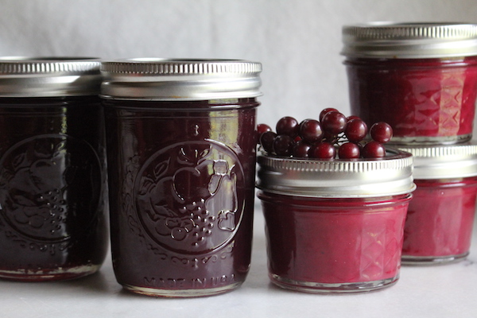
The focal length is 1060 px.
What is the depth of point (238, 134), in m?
0.486
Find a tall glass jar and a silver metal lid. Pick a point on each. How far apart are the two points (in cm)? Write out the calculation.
Tall glass jar: pixel (180, 173), depth ≈ 47.5 cm
Silver metal lid: pixel (180, 79), depth ≈ 46.8 cm
Offset across the image ≈ 4.1 cm
Depth offset = 47.5 − 46.8 = 0.7 cm
Straight-line distance = √(offset across the image² + depth offset²) = √(4.1² + 0.7²) = 4.2 cm
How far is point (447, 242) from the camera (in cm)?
55.2
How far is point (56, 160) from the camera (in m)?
0.504
